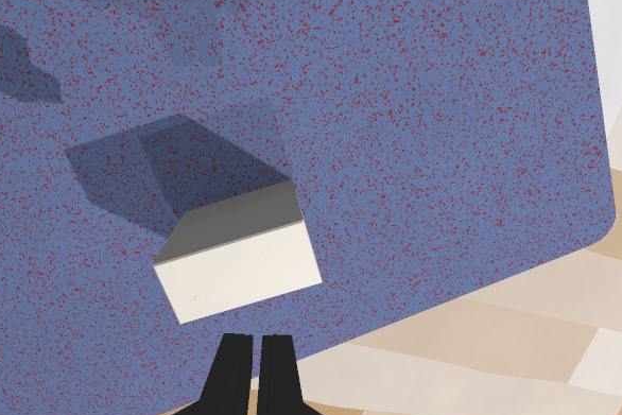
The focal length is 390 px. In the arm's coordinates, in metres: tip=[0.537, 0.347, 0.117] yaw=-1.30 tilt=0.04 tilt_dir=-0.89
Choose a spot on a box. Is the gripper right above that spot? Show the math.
Box: at (237, 253)
Spot straight below the gripper: (260, 264)
Gap right in the image ≈ -0.009 m
Gap up in the image ≈ 0.005 m
Image right, in the arm's axes = (cos(yaw), sin(yaw)) = (cos(-1.30), sin(-1.30)) = (0.267, -0.964)
Image up, in the arm's axes = (-sin(yaw), cos(yaw)) = (0.964, 0.267)
Move = gap right × image right + gap up × image up = -0.009 × (0.267, -0.964) + 0.005 × (0.964, 0.267) = (0.002, 0.010) m
Target = tip + move = (0.537, 0.347) + (0.002, 0.010) = (0.539, 0.357) m
Distance to move = √(0.002² + 0.010²) = 0.010 m
Lined up (within 0.02 m)? 0.010 < 0.02, so yes
